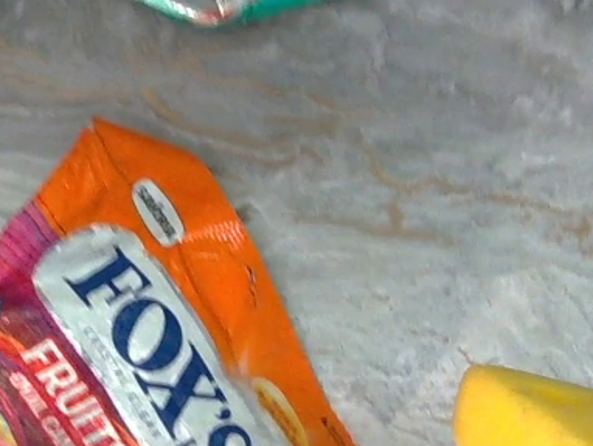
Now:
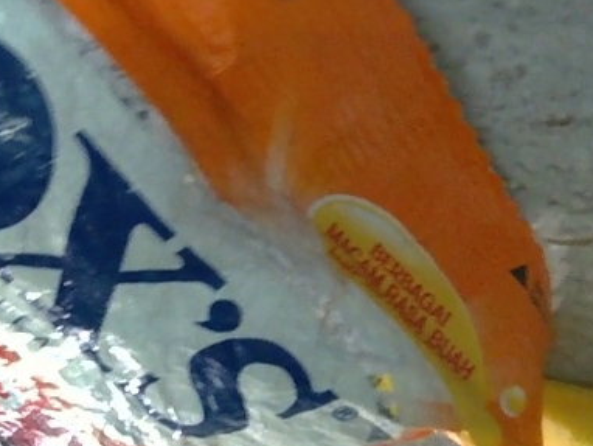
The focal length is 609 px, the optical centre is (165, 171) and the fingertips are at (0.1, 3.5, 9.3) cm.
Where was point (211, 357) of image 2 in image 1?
[217, 432]
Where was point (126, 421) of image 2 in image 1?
out of view
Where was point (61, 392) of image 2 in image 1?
out of view
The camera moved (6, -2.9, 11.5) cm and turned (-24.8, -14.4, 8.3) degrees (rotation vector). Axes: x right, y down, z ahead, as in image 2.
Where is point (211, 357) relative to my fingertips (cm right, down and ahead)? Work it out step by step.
Same point in image 1: (217, 432)
Lens distortion: small
With the camera's turn undone = (217, 432) rotated by (24.8, 14.4, -8.3) degrees = (387, 139)
Shift in y = 139 - 357 = -218 px
Pixels from centre = 139 - 171 = -32 px
Depth = (focal length * move down - pixels from centre * move ahead) / shift = (609 * (-2.9) - (-32) * 11.5) / (-218) = (-1766.1 - (-368)) / (-218) = -1398.1 / (-218) = 6.4 cm
Right of the camera = (x - centre x) * depth / focal length = (211 - 165) * 6.4 / 609 = 0.5 cm
Down from the camera = (y - centre y) * depth / focal length = (357 - 171) * 6.4 / 609 = 2.0 cm
From the fingertips = (right, down, depth) - fingertips = (0.5, 2.0, 6.4) - (0.1, 3.5, 9.3) = (0.4, -1.5, -2.9) cm
Would the fingertips close on that exact spot? no
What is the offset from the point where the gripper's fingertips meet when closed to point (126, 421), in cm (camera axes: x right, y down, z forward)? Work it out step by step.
Same point in image 1: out of view, so can't triangulate
Estimated depth ~ 7.5 cm
Right of the camera = (x - centre x) * depth / focal length = (126 - 165) * 7.5 / 609 = -0.5 cm
Down from the camera = (y - centre y) * depth / focal length = (421 - 171) * 7.5 / 609 = 3.1 cm
From the fingertips = (right, down, depth) - fingertips = (-0.5, 3.1, 7.5) - (0.1, 3.5, 9.3) = (-0.6, -0.4, -1.8) cm
Would the fingertips close on that exact spot? maybe
